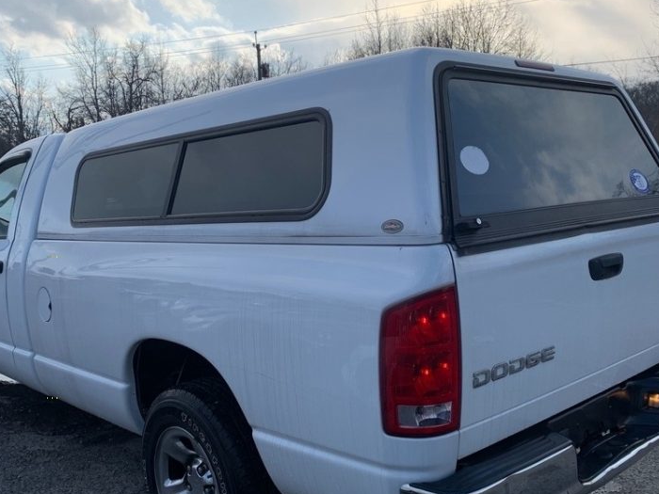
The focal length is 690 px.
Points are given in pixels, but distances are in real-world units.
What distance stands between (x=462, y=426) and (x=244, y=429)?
3.09 ft

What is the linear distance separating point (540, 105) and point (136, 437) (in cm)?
329

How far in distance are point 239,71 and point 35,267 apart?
4091 cm

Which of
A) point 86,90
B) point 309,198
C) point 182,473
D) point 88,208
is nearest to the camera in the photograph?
point 309,198

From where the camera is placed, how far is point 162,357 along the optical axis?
338 centimetres

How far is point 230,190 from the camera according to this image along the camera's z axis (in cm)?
299

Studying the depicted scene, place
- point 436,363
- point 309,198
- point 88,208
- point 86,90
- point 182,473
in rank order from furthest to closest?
point 86,90 → point 88,208 → point 182,473 → point 309,198 → point 436,363

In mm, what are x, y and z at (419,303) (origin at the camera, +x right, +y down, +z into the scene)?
(277, 175, 2147)

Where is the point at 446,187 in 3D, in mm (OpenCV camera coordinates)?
(389, -197, 2326)

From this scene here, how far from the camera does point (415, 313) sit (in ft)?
7.05

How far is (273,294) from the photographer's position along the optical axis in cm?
248

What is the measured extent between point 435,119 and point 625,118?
1.66 metres

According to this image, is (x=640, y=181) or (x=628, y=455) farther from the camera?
(x=640, y=181)

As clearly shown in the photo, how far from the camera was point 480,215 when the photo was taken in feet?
8.06

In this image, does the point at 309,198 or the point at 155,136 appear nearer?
the point at 309,198

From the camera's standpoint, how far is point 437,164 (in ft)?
7.67

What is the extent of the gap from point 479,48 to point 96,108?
79.3ft

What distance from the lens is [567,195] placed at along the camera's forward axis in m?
2.93

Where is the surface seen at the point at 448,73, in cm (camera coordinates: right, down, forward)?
(43, -63, 255)

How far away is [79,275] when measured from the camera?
3.57 m

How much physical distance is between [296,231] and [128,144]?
1.49m

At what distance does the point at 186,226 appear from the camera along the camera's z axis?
3.11 meters

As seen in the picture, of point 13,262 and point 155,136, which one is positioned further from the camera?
point 13,262
